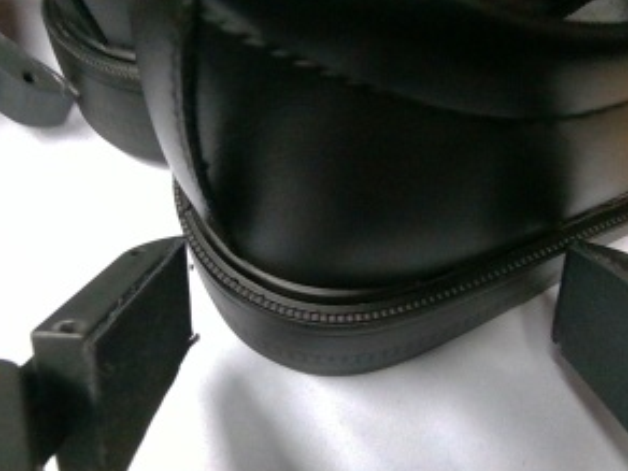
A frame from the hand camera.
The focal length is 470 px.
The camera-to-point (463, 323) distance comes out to 10.1 cm.
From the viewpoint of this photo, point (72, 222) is 15.3 cm away.
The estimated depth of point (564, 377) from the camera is 11.5 cm.
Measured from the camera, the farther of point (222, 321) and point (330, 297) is point (222, 321).
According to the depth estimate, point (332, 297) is 8.3 cm from the camera.
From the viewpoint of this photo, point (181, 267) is 8.6 cm away.
